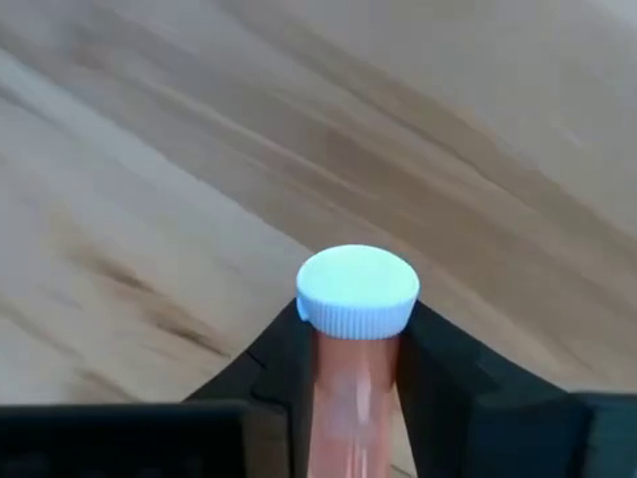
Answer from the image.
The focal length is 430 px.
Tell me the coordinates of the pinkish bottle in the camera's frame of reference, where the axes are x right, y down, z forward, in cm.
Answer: [0.8, 3.2, 9.2]
